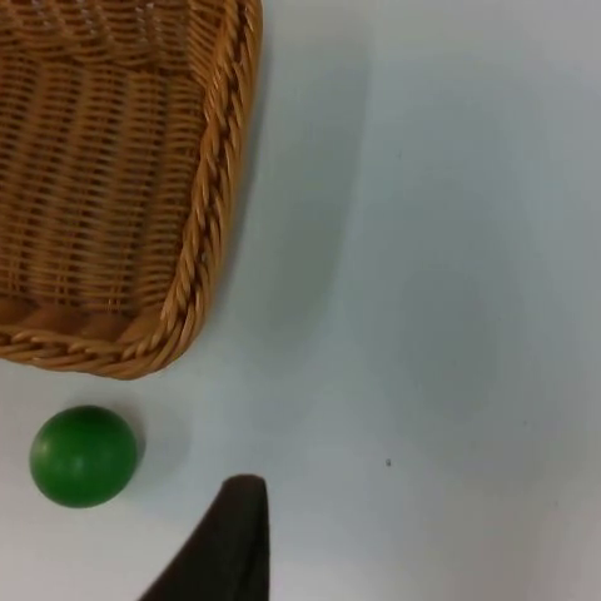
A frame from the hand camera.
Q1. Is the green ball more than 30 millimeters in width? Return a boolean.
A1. True

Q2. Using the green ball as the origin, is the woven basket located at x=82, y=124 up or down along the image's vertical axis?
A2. Up.

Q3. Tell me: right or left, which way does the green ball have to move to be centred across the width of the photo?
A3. Right.

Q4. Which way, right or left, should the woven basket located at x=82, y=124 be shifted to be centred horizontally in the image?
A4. Right.

